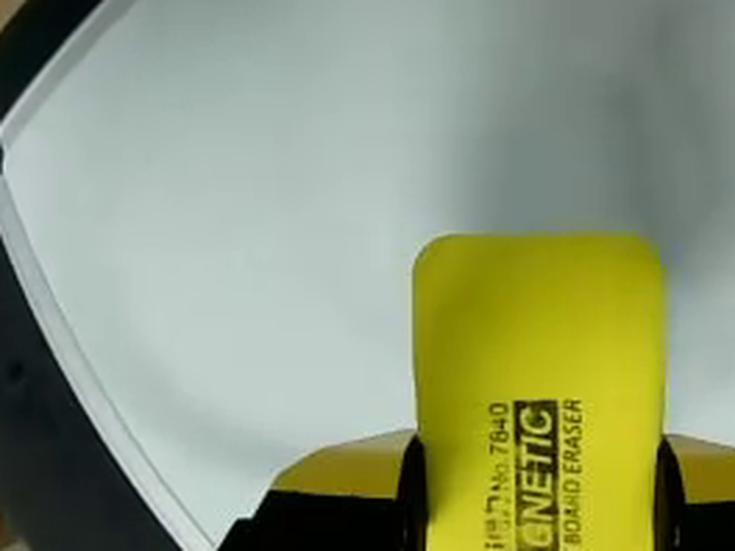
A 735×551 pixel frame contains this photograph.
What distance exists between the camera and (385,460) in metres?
0.094

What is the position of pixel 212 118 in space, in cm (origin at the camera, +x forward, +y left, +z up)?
(20.7, 5.9, 5.5)

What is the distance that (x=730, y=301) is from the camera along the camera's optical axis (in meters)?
0.161

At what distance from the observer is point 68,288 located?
234 mm

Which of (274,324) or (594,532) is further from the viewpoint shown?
(274,324)

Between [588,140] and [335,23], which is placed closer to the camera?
[588,140]

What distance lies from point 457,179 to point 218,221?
0.289 feet

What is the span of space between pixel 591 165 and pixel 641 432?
10.6 centimetres

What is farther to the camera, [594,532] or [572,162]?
[572,162]

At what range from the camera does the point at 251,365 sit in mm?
209

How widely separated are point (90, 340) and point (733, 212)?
25.0cm

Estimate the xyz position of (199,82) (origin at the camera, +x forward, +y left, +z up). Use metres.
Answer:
(0.209, 0.067, 0.069)

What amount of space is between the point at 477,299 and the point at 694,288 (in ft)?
0.345

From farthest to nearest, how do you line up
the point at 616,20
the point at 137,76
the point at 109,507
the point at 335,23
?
the point at 109,507 > the point at 137,76 > the point at 335,23 > the point at 616,20

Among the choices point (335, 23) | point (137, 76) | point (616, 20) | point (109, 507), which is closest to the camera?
point (616, 20)

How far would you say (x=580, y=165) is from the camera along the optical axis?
172 millimetres

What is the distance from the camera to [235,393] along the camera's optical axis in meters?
0.212

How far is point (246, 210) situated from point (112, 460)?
0.427 feet

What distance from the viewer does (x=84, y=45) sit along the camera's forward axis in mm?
227

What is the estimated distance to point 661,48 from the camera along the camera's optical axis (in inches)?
6.33

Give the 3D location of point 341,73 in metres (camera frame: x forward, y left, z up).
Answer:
(0.192, 0.011, 0.067)

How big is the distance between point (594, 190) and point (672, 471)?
0.109 meters

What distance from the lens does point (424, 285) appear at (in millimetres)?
103
